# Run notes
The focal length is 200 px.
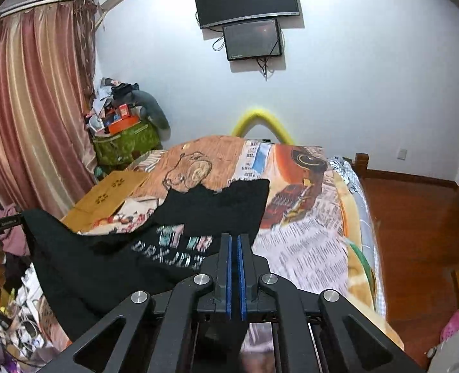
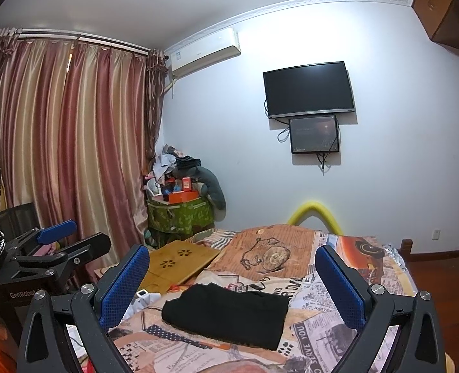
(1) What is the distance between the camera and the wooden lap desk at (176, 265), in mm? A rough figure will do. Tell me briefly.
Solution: 883 mm from the camera.
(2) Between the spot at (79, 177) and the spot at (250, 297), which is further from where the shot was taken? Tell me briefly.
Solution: The spot at (79, 177).
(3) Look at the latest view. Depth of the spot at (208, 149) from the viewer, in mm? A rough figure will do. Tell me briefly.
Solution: That's 2024 mm.
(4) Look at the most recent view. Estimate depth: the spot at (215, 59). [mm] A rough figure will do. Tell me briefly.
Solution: About 1777 mm.
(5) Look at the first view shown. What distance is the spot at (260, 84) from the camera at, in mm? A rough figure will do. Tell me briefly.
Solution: It's about 1342 mm away.
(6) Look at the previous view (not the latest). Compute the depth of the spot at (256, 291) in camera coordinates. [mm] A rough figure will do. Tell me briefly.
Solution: Close to 70 mm.
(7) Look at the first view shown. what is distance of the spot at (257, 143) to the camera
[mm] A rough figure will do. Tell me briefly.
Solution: Approximately 835 mm.
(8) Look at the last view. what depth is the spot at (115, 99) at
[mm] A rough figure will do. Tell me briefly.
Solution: The camera is 1674 mm from the spot at (115, 99).
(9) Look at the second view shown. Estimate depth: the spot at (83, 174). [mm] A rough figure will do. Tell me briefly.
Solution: The spot at (83, 174) sits about 1364 mm away.
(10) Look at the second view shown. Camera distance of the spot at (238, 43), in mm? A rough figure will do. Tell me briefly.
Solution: Depth: 1616 mm.
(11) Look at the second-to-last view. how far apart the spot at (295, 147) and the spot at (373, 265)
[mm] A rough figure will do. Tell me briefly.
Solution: 553 mm or so.
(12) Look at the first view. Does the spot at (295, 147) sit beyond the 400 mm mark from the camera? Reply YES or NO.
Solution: YES.
